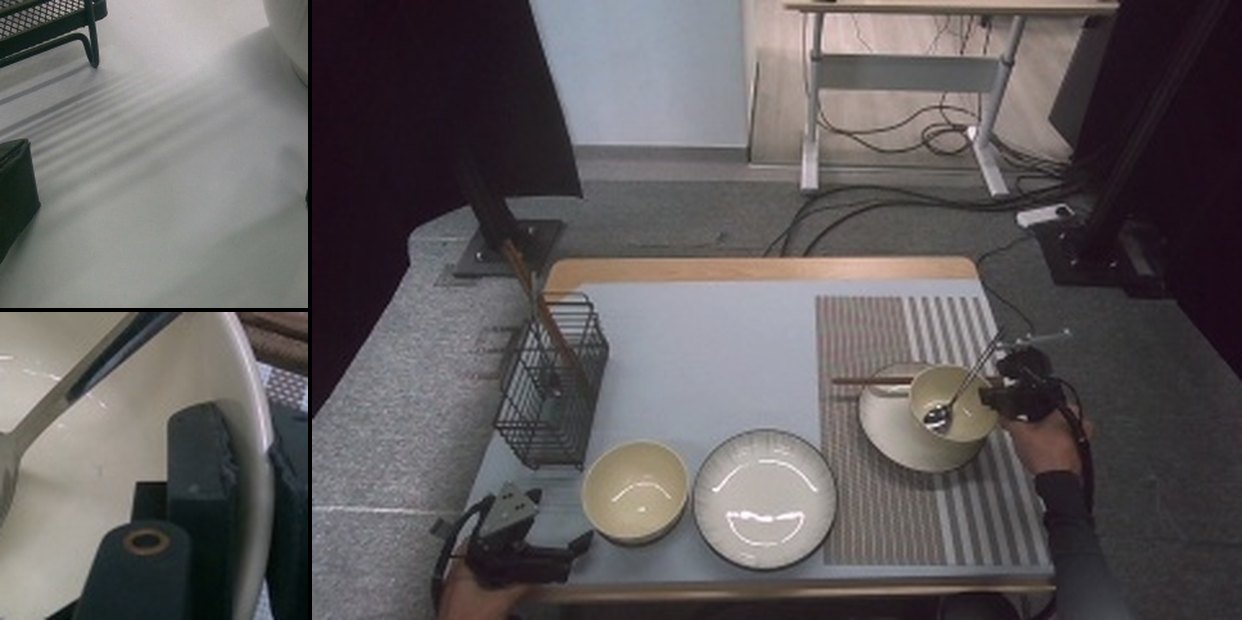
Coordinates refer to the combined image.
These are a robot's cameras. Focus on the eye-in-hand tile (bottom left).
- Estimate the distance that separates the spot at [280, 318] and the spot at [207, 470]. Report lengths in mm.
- ~78 mm
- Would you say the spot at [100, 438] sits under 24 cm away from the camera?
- Yes
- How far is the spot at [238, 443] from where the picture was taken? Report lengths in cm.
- ~9.0 cm
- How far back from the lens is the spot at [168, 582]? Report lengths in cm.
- ~6.4 cm
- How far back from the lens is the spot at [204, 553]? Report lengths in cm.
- ~7.5 cm
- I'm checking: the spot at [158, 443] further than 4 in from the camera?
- Yes
